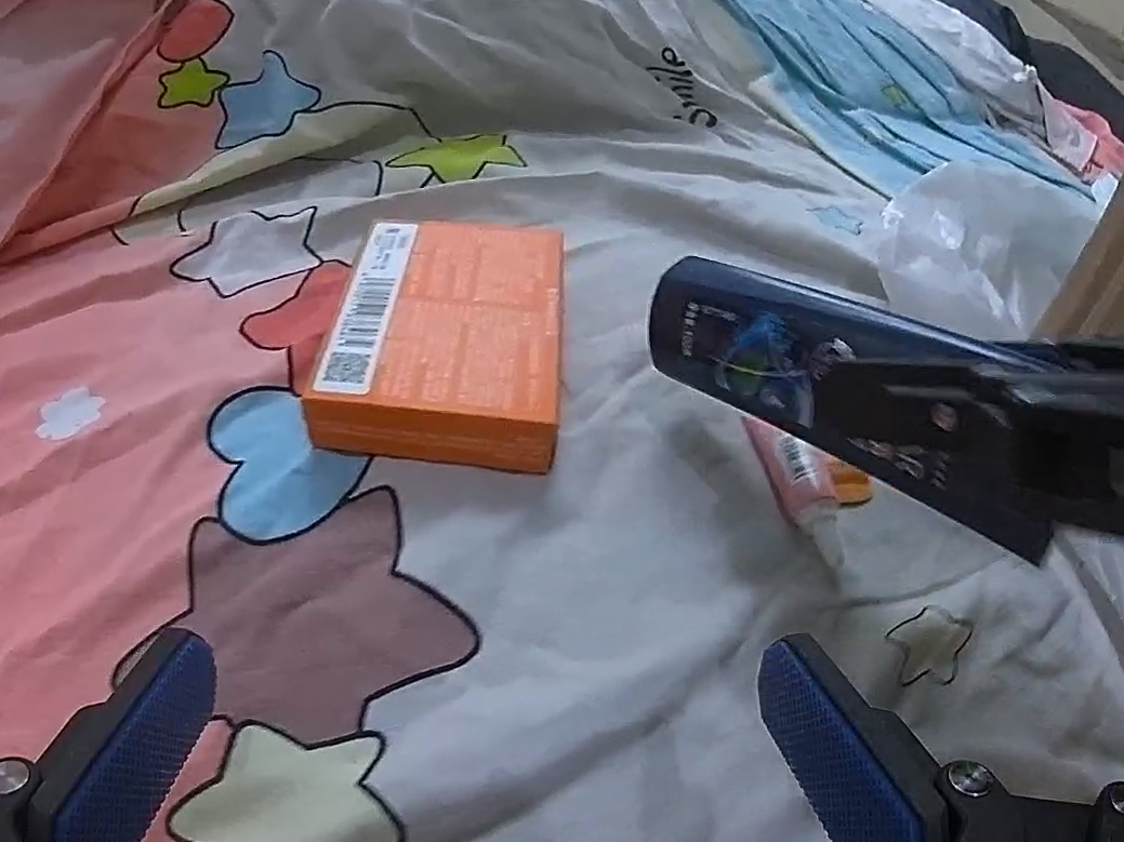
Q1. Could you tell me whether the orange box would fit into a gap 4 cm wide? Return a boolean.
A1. false

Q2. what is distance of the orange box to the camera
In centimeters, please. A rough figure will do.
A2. 20 cm

